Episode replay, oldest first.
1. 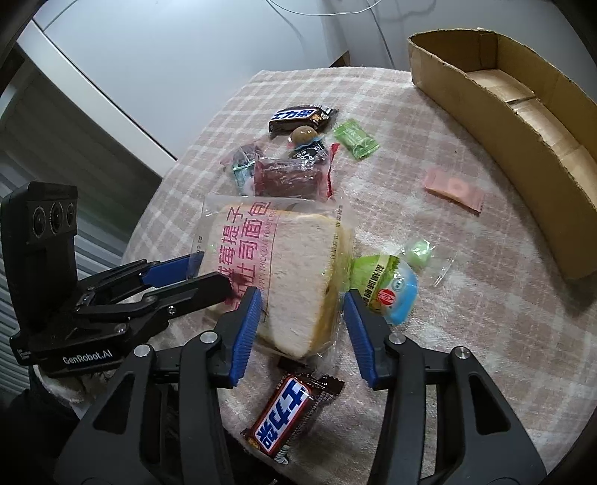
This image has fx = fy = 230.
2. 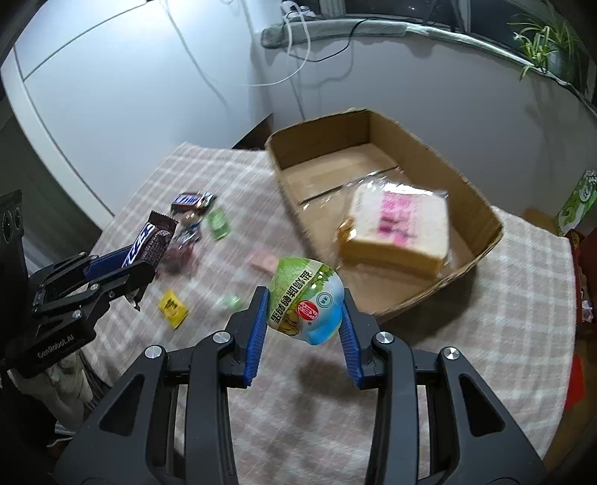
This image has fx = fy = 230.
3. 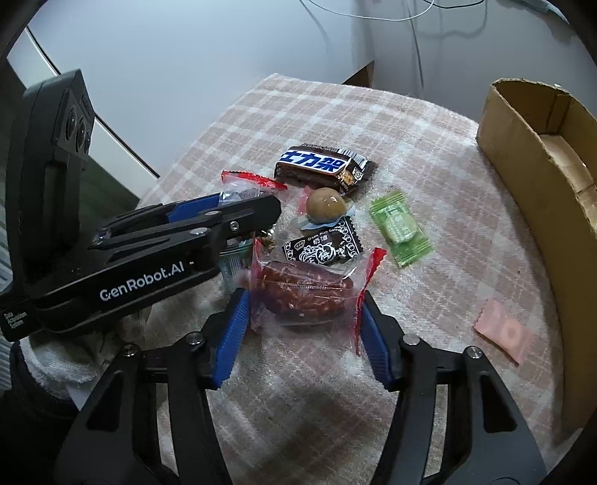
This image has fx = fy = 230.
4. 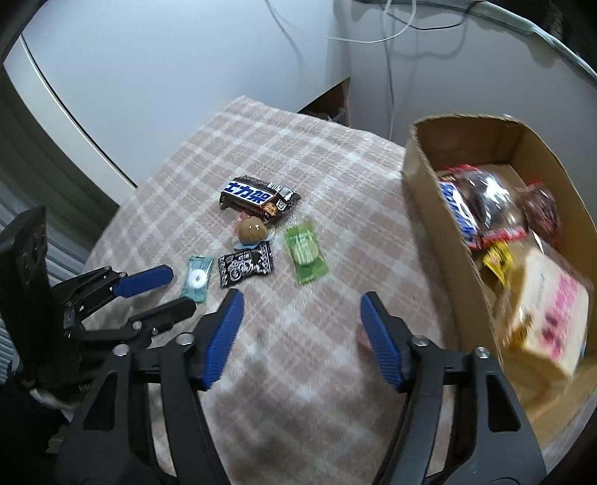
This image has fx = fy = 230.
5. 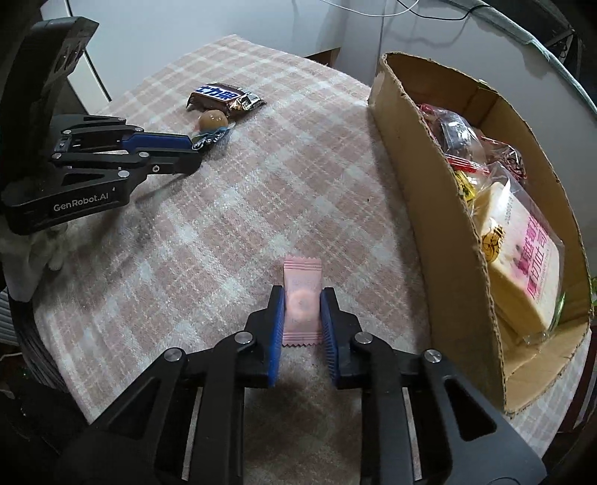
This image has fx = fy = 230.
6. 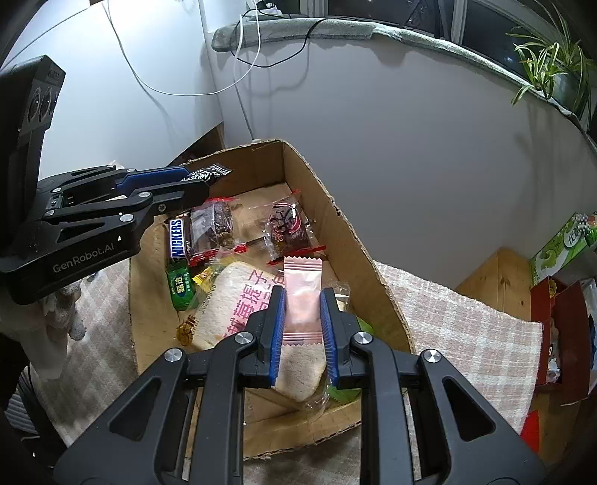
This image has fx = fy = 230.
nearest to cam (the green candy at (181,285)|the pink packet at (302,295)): the pink packet
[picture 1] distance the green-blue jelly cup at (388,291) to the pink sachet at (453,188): 0.094 m
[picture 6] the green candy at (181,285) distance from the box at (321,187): 0.154 m
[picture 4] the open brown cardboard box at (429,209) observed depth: 0.142 m
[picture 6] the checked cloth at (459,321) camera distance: 0.171 m
